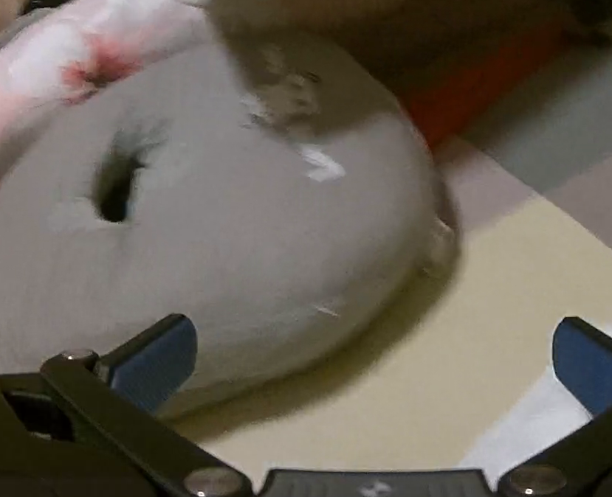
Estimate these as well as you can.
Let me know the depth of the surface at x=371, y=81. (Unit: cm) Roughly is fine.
Approximately 35 cm.
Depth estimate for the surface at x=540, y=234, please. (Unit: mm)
Looks like 270 mm.
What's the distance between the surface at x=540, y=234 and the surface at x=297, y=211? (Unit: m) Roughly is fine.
Roughly 0.13 m in a straight line.
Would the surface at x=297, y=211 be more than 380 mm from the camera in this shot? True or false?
False.
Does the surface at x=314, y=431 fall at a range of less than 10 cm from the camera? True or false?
False.
